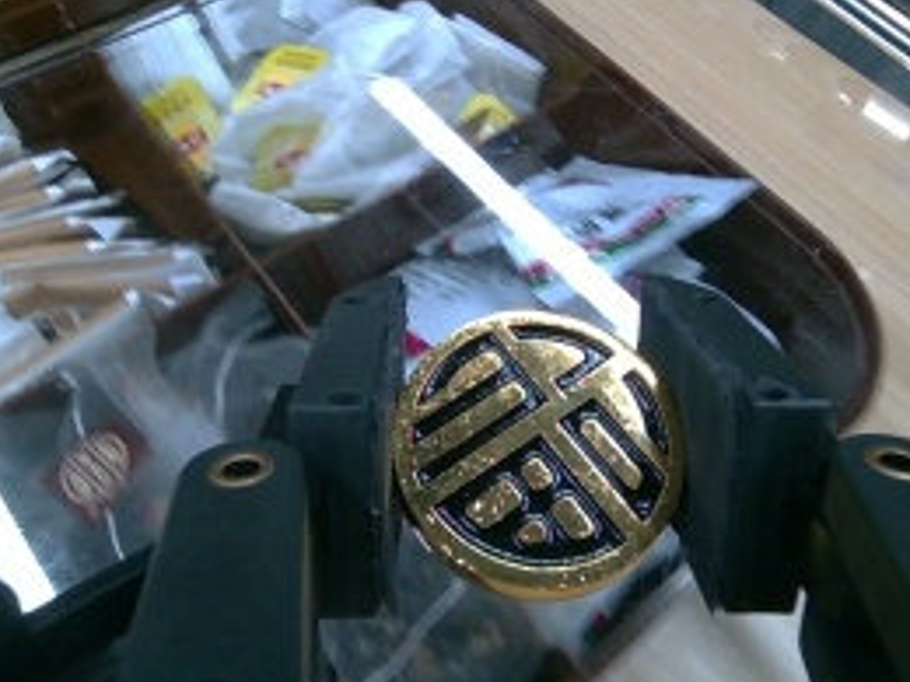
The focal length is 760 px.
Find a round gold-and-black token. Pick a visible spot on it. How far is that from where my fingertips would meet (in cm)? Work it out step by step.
Where the fingertips would meet: at (517, 327), depth ≈ 11.2 cm
Round gold-and-black token: at (537, 445), depth ≈ 8.5 cm
Forward = object depth − fingertip depth = 8.5 − 11.2 = -2.7 cm
Right of the fingertips ≈ 0.0 cm
Down from the fingertips ≈ 1.2 cm
Distance = √(forward² + right² + down²) = √((-2.7)² + 0.0² + 1.2²) = 3.0 cm
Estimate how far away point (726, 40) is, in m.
0.353
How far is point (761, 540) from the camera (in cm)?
7.4
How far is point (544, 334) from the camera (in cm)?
9.3
